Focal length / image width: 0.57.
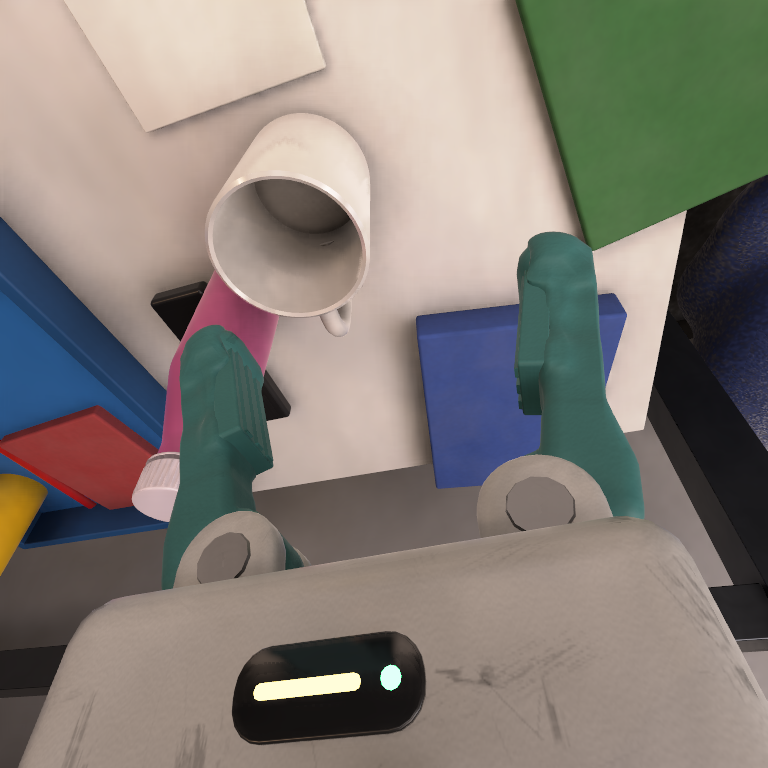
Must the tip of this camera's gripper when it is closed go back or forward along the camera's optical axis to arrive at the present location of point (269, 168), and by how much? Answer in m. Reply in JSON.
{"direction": "forward", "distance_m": 0.069}

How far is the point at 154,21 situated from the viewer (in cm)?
22.0

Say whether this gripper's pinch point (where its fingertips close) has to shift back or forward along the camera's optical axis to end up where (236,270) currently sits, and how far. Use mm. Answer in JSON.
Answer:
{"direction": "forward", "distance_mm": 115}

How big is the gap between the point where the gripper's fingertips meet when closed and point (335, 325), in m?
0.144

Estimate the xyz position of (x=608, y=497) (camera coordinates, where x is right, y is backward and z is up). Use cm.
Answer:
(3.2, -6.4, -1.6)

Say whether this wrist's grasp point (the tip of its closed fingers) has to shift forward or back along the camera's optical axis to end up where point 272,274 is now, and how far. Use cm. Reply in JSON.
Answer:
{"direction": "forward", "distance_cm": 13.7}

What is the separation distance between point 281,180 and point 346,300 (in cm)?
9.7

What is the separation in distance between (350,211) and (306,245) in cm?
9.4

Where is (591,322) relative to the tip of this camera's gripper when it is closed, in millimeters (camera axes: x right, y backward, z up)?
(42, 33, -7)

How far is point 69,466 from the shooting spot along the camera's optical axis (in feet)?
1.560

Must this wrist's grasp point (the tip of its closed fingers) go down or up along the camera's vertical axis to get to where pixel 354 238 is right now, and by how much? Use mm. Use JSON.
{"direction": "up", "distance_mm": 67}

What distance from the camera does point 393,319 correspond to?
1.172ft

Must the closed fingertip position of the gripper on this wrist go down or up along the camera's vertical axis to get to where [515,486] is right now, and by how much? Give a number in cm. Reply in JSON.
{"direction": "down", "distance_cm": 3.4}

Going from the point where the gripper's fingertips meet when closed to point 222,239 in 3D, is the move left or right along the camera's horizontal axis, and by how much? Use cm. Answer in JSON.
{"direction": "left", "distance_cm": 7.9}

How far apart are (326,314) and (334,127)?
0.101 meters

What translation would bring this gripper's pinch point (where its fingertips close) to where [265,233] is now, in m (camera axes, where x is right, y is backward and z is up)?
(-0.070, -0.153, 0.072)

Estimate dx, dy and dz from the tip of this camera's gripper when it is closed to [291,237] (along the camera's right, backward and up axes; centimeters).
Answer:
(-5.8, -16.8, 7.5)

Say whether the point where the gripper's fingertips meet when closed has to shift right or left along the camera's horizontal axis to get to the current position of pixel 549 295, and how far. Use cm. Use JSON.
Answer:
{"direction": "right", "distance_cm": 3.6}

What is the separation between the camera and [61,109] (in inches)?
9.88

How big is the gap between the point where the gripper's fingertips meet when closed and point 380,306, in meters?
0.230
